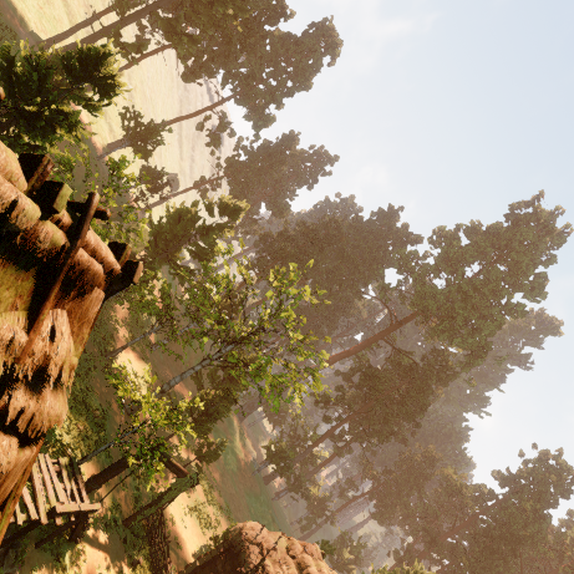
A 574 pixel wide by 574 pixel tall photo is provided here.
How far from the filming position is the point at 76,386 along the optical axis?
19.6 metres

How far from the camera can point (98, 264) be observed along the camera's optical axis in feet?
17.1

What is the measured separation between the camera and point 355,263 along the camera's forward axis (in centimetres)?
6233

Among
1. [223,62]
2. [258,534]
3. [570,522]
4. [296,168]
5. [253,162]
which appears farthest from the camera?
[570,522]

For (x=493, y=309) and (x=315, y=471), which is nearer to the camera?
(x=493, y=309)

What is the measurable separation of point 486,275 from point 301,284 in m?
27.0

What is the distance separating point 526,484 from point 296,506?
34737 millimetres

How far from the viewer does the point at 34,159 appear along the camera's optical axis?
12.9 feet

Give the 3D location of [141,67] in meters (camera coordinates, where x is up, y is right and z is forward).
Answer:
(38.37, -25.43, 64.22)

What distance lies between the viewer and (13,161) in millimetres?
3606

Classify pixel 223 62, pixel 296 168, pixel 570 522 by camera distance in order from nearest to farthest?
pixel 223 62
pixel 296 168
pixel 570 522

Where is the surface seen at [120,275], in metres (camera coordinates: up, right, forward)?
(0.19, -2.55, 5.86)

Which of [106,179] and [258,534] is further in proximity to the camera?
[106,179]

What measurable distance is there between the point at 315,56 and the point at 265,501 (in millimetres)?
50833

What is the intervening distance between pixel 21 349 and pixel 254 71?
146 feet

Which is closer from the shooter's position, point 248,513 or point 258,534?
point 258,534

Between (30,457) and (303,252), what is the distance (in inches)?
2043

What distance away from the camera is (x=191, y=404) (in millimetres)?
15333

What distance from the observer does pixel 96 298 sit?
5.50 metres

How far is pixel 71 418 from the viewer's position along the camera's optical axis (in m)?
17.2

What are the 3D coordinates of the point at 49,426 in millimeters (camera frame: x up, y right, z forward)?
(-1710, -2956, 4847)

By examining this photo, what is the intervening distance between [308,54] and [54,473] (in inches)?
1854

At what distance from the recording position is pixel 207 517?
29.3 metres
